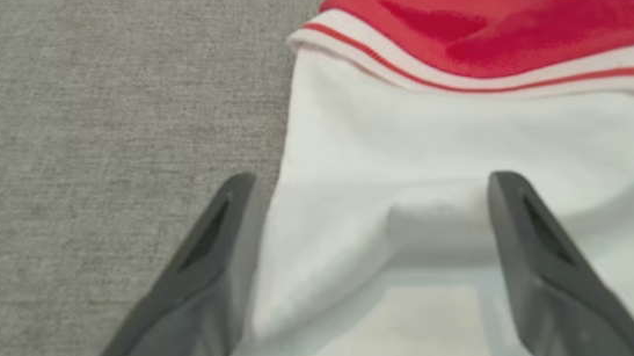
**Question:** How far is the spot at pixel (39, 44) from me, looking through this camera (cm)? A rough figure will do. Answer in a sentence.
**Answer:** The spot at pixel (39, 44) is at a depth of 17 cm.

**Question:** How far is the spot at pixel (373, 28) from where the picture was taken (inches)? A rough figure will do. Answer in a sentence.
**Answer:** The depth of the spot at pixel (373, 28) is 6 in.

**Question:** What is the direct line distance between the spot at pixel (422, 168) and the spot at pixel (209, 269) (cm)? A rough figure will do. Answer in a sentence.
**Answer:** The real-world distance between the spot at pixel (422, 168) and the spot at pixel (209, 269) is approximately 6 cm.

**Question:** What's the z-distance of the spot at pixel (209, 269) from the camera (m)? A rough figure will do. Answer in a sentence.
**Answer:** The distance from the camera to the spot at pixel (209, 269) is 0.08 m.

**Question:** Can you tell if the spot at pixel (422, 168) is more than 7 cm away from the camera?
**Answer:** yes

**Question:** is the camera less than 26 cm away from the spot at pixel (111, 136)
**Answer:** yes

